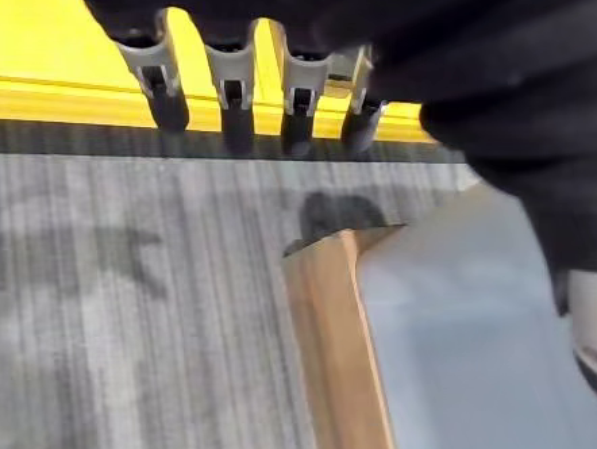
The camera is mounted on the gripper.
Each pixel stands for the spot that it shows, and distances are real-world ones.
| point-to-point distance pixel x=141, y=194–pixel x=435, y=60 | 61.3cm |
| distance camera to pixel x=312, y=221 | 75.2cm |
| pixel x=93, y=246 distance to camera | 57.6cm |
